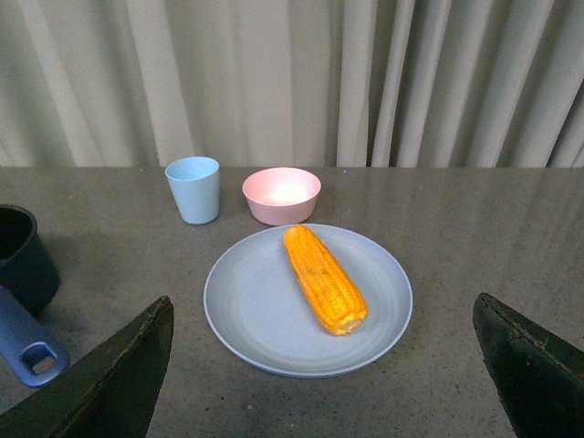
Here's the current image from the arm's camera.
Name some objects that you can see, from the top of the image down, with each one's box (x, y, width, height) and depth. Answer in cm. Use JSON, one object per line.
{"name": "light blue cup", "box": [165, 157, 55, 67], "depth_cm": 50.3}
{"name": "pink bowl", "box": [243, 167, 78, 58], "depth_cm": 61.1}
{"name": "black pan with blue handle", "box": [0, 204, 69, 184], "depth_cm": 39.1}
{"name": "yellow corn cob", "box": [284, 224, 84, 112], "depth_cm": 35.9}
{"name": "light gray plate", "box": [203, 224, 209, 154], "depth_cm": 40.8}

